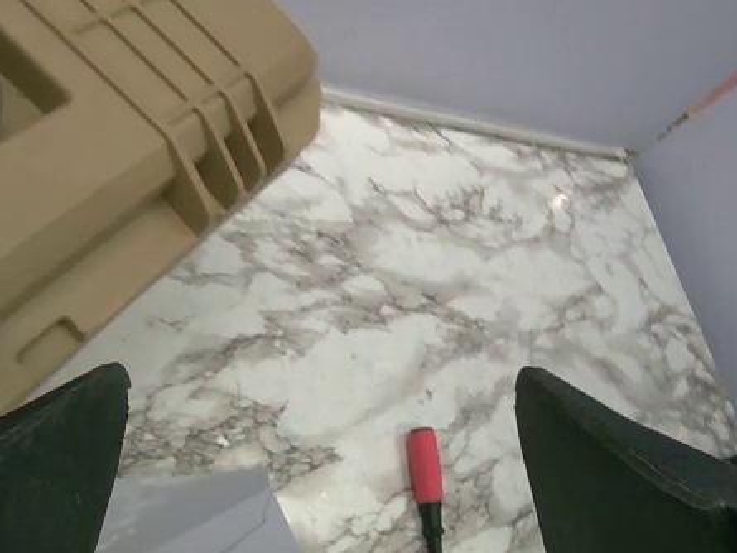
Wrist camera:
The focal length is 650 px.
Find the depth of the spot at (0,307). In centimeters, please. 19.3 cm
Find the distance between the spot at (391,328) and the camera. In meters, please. 0.551 m
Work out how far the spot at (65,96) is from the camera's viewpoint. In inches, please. 9.0 in
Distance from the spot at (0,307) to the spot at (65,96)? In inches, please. 3.2 in
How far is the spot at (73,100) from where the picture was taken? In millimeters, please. 227 mm
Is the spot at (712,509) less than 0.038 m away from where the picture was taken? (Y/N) N
